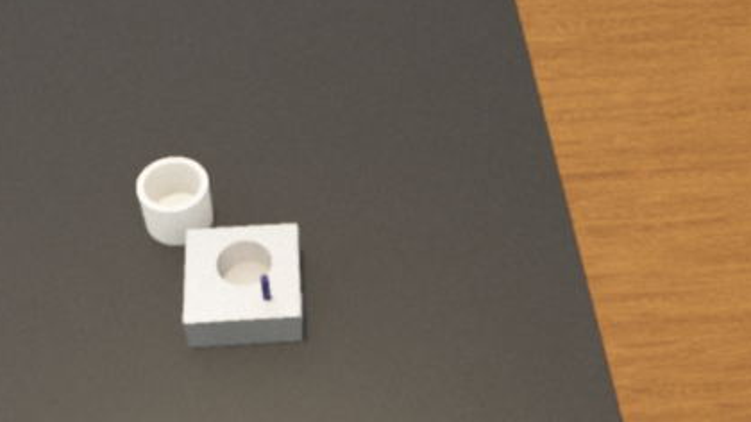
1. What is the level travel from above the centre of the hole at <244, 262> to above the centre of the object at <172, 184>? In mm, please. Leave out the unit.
95
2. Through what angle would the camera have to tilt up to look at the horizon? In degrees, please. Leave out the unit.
52
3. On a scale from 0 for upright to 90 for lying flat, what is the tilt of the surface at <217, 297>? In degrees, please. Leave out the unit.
90
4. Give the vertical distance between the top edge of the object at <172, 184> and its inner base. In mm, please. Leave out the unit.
42
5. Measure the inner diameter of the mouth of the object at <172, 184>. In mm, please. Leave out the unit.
48
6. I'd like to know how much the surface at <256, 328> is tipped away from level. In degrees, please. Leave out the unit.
89
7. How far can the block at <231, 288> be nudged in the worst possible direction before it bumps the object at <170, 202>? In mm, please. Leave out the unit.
14
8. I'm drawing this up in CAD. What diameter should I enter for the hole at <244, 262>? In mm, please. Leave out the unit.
44
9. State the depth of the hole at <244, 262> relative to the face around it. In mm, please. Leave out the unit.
29
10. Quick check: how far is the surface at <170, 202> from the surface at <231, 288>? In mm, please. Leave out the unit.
130
